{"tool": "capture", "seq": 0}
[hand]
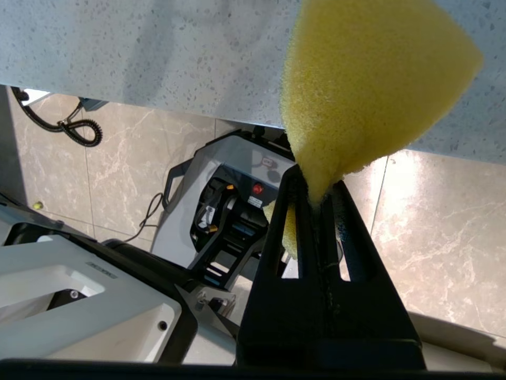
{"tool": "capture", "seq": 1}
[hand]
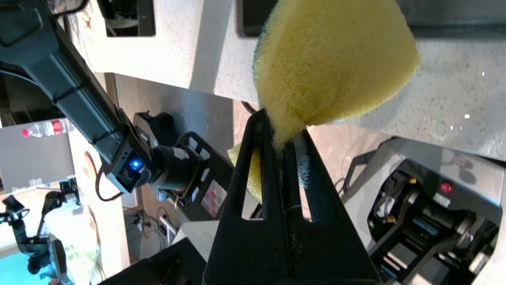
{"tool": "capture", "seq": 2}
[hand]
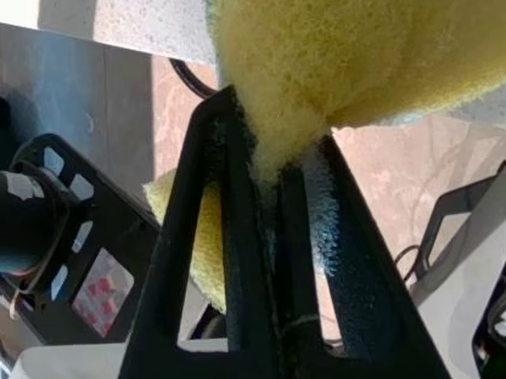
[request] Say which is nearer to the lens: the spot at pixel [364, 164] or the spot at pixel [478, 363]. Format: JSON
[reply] {"result": "spot at pixel [478, 363]"}
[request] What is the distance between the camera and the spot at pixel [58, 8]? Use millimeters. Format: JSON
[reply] {"result_mm": 609}
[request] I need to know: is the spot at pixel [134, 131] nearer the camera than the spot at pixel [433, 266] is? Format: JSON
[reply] {"result": false}
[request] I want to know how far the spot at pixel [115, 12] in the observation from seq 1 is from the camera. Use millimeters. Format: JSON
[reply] {"result_mm": 864}
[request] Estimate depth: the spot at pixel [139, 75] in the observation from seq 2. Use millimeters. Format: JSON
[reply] {"result_mm": 1960}
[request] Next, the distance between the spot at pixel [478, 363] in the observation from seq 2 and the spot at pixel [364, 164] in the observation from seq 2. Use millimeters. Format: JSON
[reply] {"result_mm": 461}
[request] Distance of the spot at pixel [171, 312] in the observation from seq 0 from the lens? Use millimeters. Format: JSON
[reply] {"result_mm": 393}
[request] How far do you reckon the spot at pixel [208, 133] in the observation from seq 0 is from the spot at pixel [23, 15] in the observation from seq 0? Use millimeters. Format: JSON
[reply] {"result_mm": 920}
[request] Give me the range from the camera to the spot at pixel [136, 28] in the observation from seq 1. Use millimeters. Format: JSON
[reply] {"result_mm": 777}
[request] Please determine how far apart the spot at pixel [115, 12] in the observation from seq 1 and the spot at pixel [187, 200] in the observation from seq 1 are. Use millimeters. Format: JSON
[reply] {"result_mm": 552}
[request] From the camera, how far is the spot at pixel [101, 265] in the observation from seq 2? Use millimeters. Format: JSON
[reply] {"result_mm": 641}
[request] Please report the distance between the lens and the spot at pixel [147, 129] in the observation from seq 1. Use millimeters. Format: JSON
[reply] {"result_mm": 2368}
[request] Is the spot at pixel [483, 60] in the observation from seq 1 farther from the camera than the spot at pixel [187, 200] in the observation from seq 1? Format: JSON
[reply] {"result": false}
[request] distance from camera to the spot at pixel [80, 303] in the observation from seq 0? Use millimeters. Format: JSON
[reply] {"result_mm": 326}
